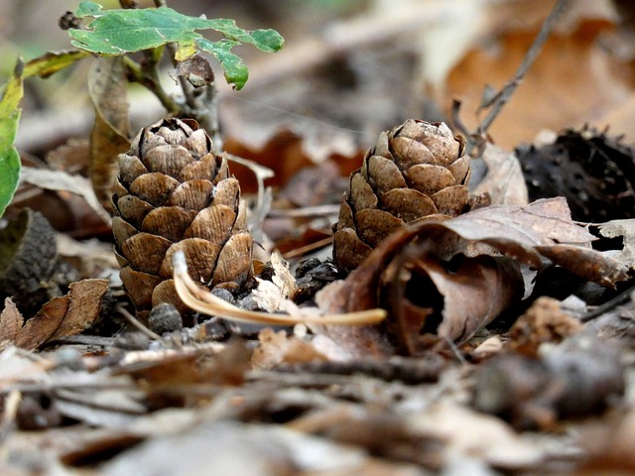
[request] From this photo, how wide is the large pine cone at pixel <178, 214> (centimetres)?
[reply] 1.5cm
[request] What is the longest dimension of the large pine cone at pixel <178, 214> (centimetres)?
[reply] 2.2cm
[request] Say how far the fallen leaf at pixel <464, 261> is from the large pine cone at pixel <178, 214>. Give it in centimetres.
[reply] 3.2cm
